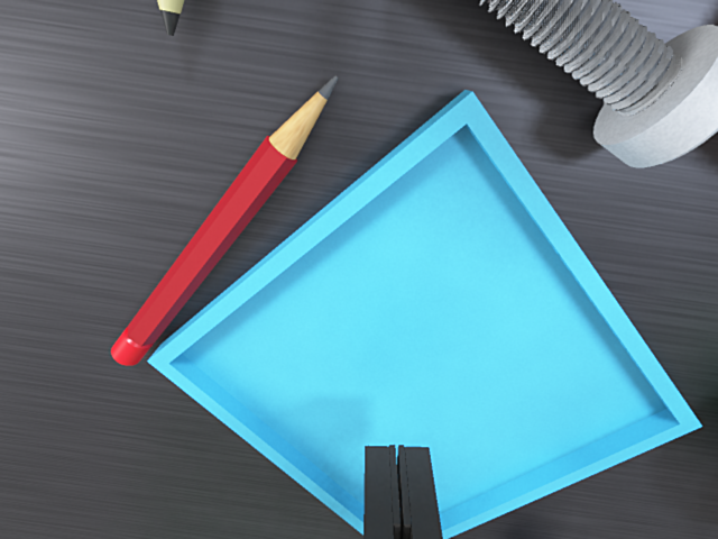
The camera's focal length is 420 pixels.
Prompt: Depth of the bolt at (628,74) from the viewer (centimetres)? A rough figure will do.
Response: 9 centimetres

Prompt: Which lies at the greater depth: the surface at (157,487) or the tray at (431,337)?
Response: the surface at (157,487)

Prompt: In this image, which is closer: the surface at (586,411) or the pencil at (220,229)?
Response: the pencil at (220,229)

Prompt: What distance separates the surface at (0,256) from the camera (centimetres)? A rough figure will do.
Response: 15 centimetres

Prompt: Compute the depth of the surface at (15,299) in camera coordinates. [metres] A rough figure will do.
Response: 0.15 metres

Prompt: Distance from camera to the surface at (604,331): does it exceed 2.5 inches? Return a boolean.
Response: true

